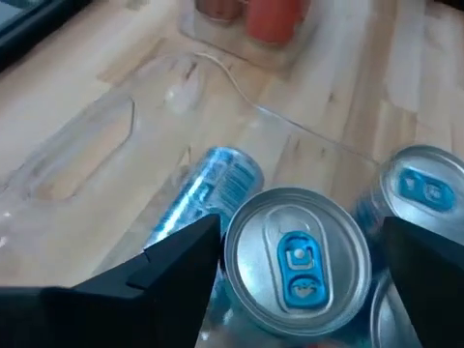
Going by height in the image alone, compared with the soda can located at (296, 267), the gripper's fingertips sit higher.
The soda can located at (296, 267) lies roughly 1.3cm from the fingertips.
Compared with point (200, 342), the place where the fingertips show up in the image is higher.
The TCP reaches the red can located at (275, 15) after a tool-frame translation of 1.1cm to the left, 10.4cm up and 27.4cm forward.
